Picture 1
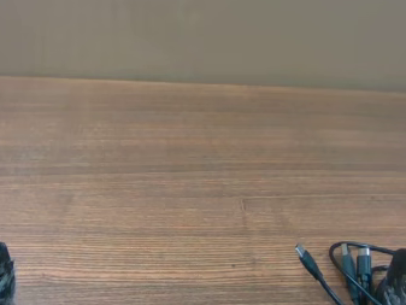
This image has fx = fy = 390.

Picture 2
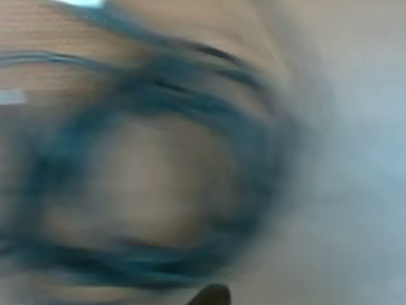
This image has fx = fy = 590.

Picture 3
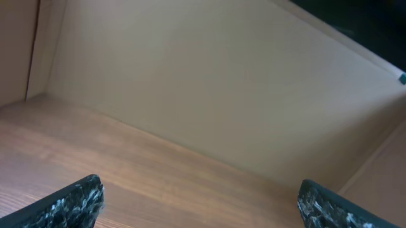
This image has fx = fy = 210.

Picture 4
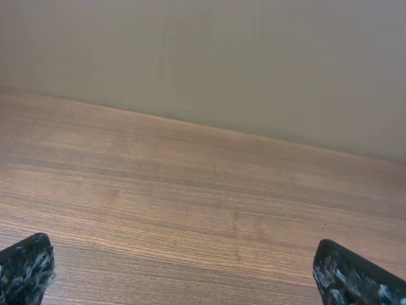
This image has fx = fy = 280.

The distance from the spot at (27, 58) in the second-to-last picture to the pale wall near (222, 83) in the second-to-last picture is 74.6 cm.
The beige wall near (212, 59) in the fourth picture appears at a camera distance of 57.1 cm.
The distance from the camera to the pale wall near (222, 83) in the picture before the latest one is 91.9 cm.
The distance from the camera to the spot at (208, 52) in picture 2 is 30.4 cm.
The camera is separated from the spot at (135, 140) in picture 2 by 29.6 cm.
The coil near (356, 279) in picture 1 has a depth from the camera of 31.5 cm.
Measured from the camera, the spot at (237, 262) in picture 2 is 31.6 cm away.
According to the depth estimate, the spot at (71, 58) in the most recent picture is 56.5 cm from the camera.
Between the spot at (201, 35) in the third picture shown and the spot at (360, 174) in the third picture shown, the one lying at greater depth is the spot at (360, 174) in the third picture shown.
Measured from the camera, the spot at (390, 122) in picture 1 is 55.5 cm away.
